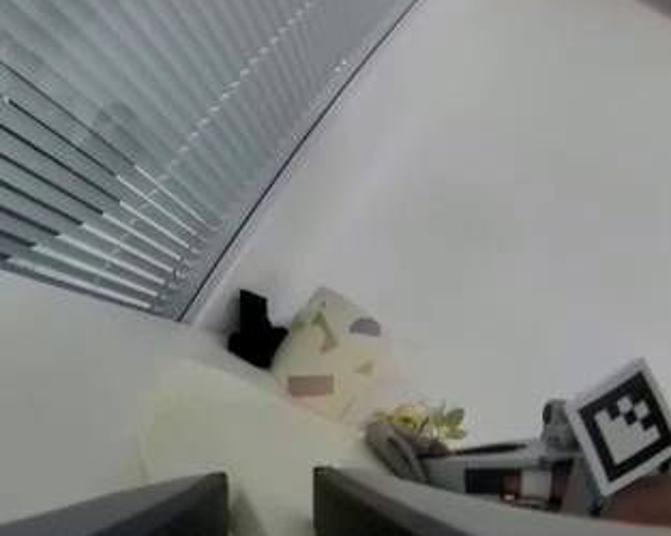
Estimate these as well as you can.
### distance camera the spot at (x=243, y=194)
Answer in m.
0.513 meters

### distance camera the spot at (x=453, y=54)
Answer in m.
0.829 meters

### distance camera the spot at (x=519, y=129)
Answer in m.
0.759 meters

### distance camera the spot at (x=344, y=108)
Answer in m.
0.587 meters

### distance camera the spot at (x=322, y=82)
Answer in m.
0.555 meters

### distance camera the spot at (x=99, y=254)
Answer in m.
0.333 meters

